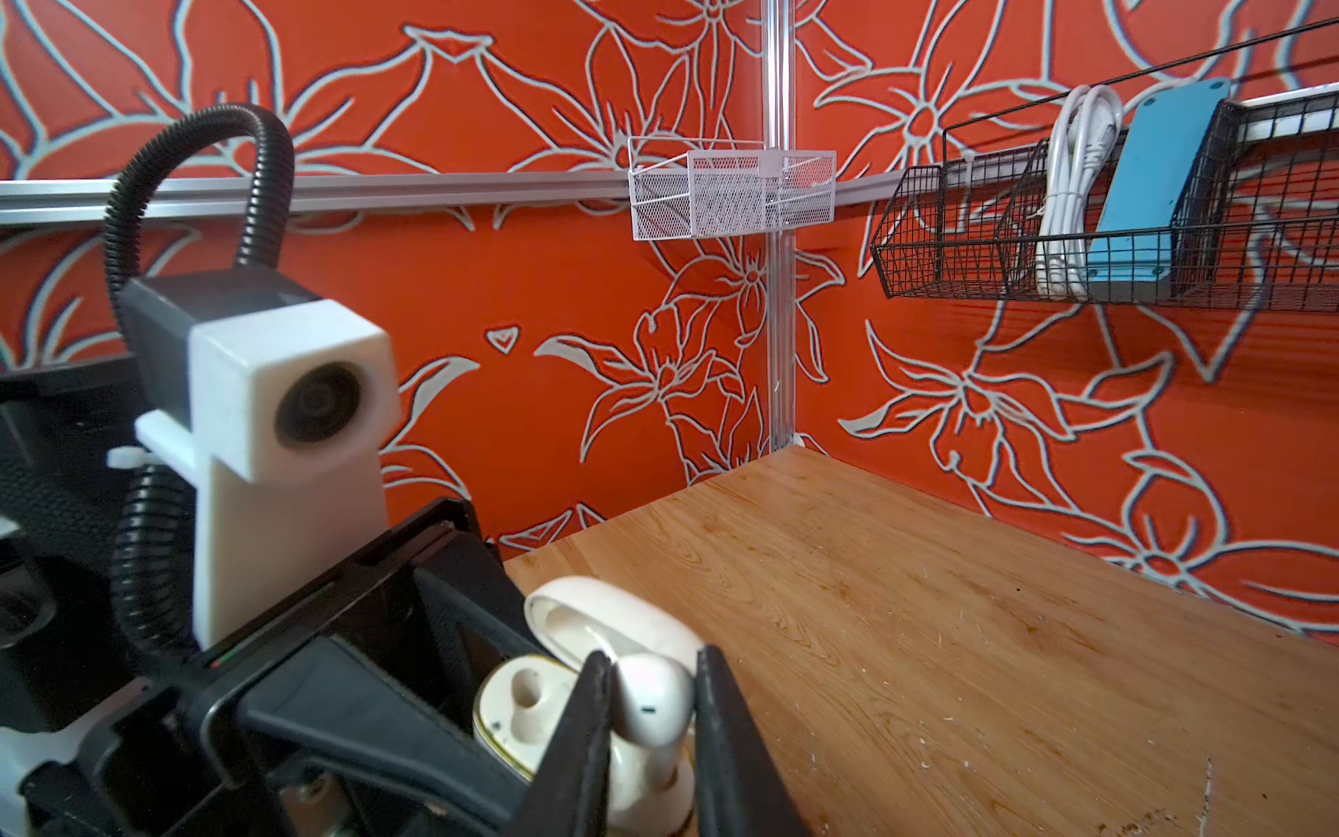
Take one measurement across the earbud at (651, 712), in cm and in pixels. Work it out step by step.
True size ≈ 2.3 cm
Edge pixels: (647, 784), (656, 654)
Size in the image = √((656 - 647)² + (784 - 654)²) = 130 px
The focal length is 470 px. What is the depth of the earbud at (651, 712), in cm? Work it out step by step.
Depth = focal length · true size / size in the image = 470 · 2.3 / 130 = 8.3 cm
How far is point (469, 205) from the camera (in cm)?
55.4
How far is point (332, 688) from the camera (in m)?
0.105
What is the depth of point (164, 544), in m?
0.115
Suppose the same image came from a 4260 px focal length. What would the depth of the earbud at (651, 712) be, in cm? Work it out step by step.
Depth = focal length · true size / size in the image = 4260 · 2.3 / 130 = 75.4 cm
